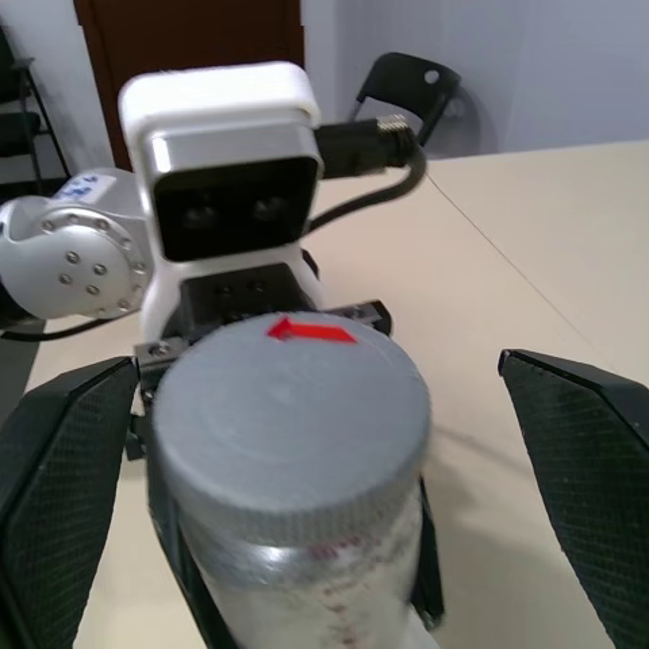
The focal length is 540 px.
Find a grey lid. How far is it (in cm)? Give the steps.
Location: (294, 440)
Endpoints: (154, 429), (427, 429)
Apparent size = 427 - 154 = 273 px
Physical size: about 4.3 cm
Distance from the camera = focal length * physical size / apparent size = 540 * 4.3 / 273 = 8.5 cm
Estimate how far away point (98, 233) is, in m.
0.228
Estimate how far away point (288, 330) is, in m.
0.100
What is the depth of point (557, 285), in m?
0.462
